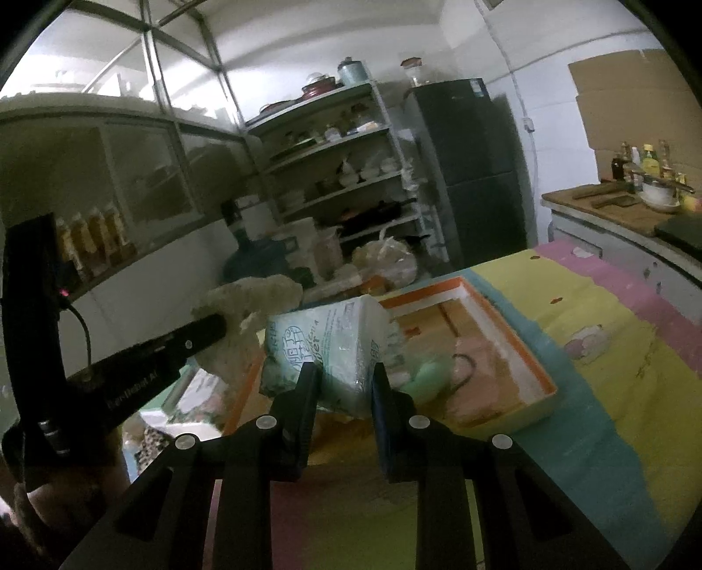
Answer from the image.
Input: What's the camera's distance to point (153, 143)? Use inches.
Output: Its depth is about 32.8 in.
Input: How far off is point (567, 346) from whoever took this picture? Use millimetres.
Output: That's 204 mm.
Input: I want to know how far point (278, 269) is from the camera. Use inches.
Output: Depth: 41.5 in.
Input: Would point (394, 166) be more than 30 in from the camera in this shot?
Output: yes
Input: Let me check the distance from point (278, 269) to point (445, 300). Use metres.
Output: approx 0.815 m
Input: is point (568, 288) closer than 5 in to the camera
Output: no
